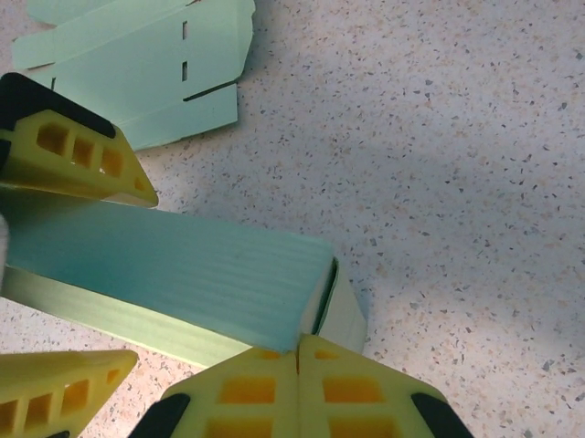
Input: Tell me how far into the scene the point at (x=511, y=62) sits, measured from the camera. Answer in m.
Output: approximately 0.206 m
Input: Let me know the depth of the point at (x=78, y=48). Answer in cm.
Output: approximately 33.9 cm
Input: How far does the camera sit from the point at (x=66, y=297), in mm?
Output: approximately 102 mm
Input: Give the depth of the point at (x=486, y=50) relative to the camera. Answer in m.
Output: approximately 0.213 m
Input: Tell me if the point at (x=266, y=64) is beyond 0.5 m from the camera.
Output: no
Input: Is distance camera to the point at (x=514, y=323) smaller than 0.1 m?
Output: no
